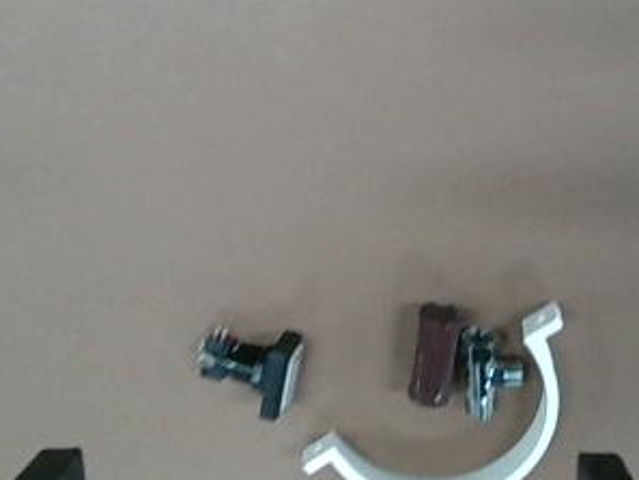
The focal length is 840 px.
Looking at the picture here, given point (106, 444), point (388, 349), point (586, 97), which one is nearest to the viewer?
point (586, 97)

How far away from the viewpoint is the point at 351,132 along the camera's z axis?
1.653 feet

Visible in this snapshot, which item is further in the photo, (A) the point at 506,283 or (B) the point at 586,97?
(A) the point at 506,283

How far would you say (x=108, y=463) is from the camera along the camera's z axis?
60.6 cm

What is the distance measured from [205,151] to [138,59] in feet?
0.222

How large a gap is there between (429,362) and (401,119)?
0.154m

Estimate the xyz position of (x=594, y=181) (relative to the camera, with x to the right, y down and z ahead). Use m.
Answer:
(0.169, -0.036, 0.500)

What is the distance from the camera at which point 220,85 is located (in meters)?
0.501

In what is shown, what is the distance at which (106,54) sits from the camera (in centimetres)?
50.2

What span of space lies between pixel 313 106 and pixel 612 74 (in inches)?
7.04

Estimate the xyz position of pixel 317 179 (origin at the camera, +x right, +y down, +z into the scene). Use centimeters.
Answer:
(-0.1, -3.8, 51.7)

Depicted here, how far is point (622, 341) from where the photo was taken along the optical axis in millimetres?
536

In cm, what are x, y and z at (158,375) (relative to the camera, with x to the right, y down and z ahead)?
(-10.7, 9.0, 57.7)

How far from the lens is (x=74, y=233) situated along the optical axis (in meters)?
0.546

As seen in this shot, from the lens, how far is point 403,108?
0.496 metres

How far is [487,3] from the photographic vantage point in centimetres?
46.8

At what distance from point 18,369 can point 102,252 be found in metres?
0.108

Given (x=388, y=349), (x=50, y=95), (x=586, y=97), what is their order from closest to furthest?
(x=586, y=97) → (x=50, y=95) → (x=388, y=349)

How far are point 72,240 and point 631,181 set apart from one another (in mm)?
354

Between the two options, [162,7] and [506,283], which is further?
[506,283]

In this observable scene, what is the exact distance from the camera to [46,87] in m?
0.513

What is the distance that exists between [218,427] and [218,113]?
0.220 meters

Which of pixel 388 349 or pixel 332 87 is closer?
pixel 332 87
